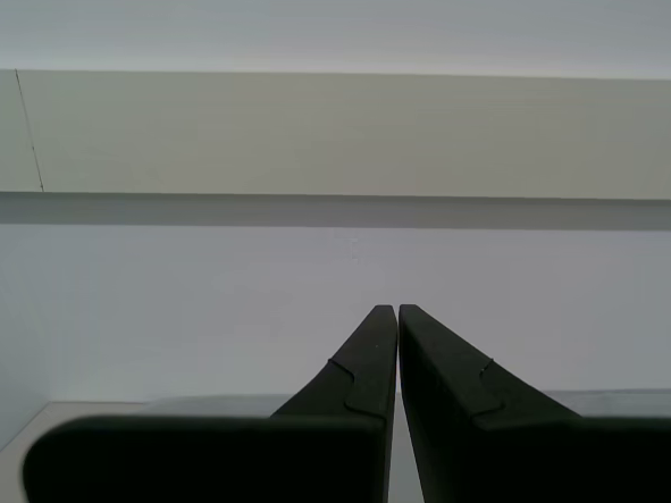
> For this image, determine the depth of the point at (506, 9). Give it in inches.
17.3 inches
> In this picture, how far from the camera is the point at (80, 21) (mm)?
455 millimetres
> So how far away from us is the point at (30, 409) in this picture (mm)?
649 millimetres
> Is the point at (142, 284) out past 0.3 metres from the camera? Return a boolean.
True
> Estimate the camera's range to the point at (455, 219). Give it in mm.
539 millimetres
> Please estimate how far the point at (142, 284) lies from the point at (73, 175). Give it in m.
0.159 metres
